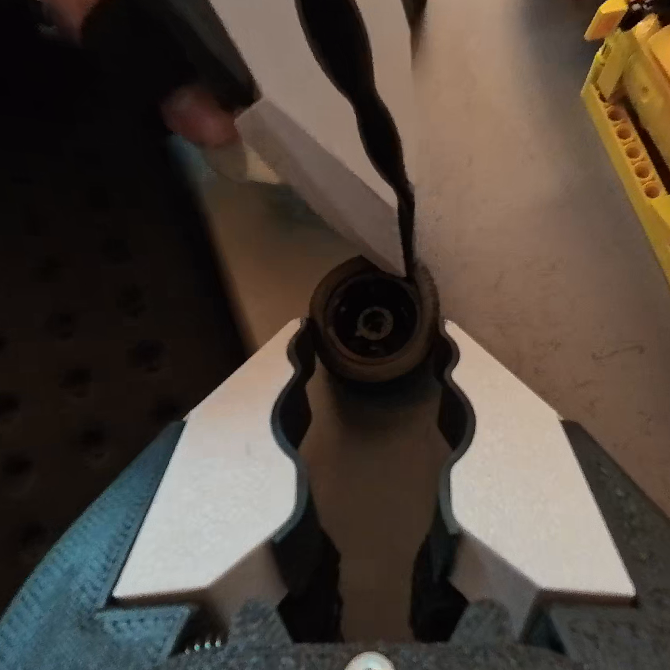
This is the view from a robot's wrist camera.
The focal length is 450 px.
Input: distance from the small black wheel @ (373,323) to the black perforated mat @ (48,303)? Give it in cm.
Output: I get 11.0 cm.
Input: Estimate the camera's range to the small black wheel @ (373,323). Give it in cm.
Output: I'd say 14.8 cm.
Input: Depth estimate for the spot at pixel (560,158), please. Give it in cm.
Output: It's 16.4 cm away.
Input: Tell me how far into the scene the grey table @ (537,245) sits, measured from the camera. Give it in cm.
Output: I'd estimate 15.7 cm.
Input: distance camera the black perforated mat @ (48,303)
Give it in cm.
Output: About 16.3 cm from the camera.
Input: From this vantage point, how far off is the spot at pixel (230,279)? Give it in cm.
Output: About 17.9 cm.
